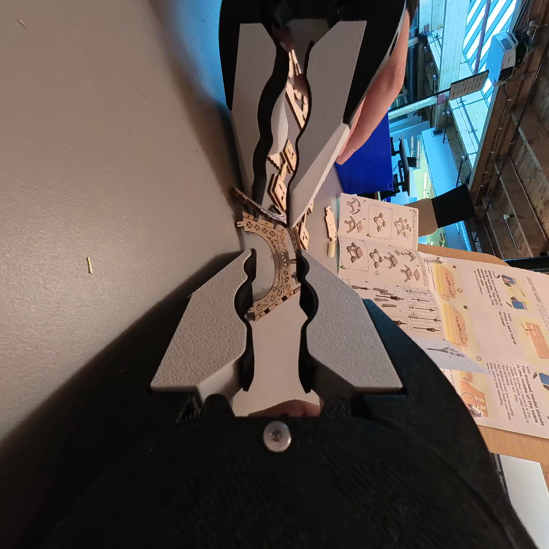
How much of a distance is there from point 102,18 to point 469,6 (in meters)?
7.611

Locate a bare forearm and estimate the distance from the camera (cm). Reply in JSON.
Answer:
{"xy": [372, 106], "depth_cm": 14.7}

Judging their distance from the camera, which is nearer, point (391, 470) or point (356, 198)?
point (391, 470)

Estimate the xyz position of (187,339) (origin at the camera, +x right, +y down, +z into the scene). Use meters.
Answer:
(-0.028, 0.021, 0.076)

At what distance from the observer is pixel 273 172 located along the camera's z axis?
208mm

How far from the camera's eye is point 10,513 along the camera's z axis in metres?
0.057

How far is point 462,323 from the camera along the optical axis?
0.392 meters

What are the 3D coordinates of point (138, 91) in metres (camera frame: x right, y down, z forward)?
(-0.056, -0.076, 0.098)

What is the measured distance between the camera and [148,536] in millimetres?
38

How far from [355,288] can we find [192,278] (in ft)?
1.067

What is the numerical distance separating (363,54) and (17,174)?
0.144 m

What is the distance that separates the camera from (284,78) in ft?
0.445

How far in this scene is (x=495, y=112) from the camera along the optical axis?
170.90 inches

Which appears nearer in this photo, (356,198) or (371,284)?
(371,284)

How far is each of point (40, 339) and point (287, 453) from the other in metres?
0.070

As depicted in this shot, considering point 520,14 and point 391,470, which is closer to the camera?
point 391,470

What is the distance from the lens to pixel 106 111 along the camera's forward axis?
8.6 cm

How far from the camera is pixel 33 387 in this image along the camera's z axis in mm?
63
